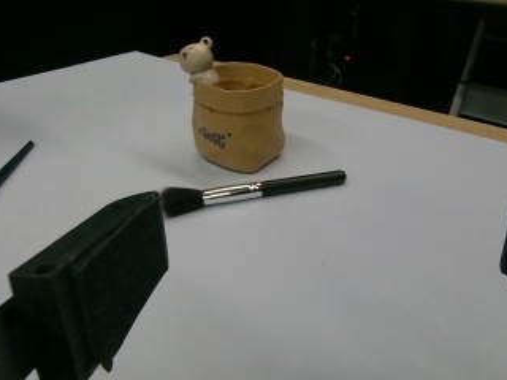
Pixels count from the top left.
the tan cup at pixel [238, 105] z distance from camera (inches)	10.5
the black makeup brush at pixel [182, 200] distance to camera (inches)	10.0
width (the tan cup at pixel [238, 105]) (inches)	3.0
